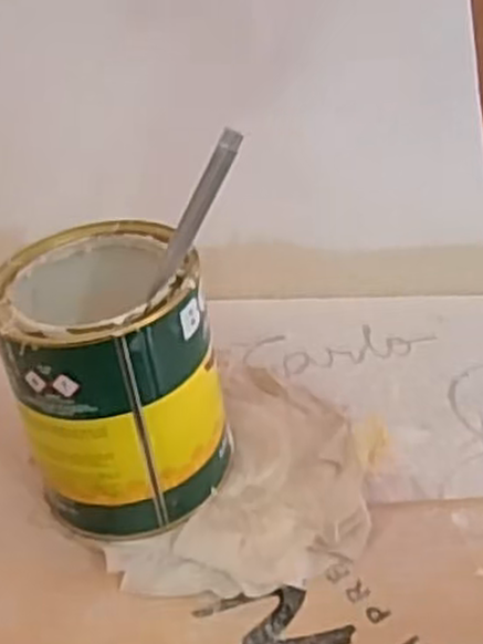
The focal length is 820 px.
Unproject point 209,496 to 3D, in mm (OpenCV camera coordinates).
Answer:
(-16, 92, 459)

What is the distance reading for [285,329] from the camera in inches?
24.81

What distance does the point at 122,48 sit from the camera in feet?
1.91

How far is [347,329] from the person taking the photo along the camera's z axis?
636 millimetres

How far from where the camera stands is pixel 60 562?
0.44 m

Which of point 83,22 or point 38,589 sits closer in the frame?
point 38,589

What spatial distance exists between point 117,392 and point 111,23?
309mm

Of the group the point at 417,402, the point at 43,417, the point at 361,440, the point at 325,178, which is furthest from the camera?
the point at 325,178

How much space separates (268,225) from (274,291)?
5.4 cm

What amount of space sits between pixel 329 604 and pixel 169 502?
0.09 m

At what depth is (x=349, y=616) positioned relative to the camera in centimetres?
41.9

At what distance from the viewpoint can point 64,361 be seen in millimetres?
381

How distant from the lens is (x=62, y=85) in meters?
0.59

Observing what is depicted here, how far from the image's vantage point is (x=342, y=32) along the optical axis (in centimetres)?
59.1

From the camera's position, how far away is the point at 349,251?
661 mm

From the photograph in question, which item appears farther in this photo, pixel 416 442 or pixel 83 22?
pixel 83 22

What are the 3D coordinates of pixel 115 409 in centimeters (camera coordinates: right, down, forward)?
(-5.8, 4.0, 39.4)

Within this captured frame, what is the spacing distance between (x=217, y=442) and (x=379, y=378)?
0.568 feet

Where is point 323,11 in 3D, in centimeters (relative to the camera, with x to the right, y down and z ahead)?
(6.0, -22.9, 58.2)

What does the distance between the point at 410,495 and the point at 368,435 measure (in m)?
0.04

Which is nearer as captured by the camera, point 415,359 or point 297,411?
point 297,411

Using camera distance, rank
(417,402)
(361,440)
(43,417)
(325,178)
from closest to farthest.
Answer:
1. (43,417)
2. (361,440)
3. (417,402)
4. (325,178)

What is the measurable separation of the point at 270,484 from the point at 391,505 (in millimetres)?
71
